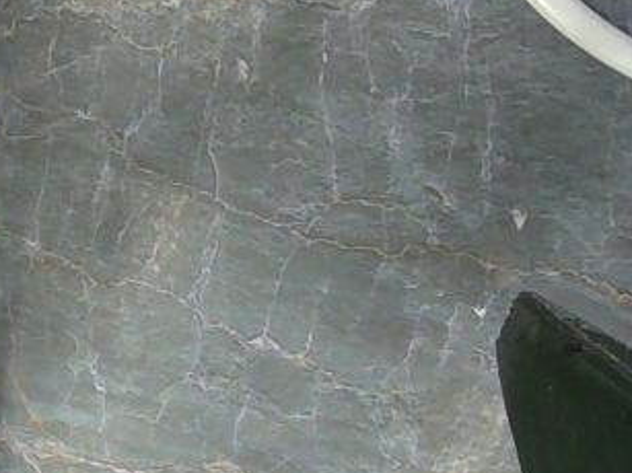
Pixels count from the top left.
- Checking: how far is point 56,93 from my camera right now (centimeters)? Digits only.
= 22.6
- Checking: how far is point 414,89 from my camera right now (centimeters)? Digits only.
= 20.4
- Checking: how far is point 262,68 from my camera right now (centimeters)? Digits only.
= 21.1
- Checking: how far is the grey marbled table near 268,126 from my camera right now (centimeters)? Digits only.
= 21.4
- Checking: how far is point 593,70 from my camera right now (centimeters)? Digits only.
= 19.4
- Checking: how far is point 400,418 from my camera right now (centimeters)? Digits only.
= 22.5
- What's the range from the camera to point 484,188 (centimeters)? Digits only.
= 20.5
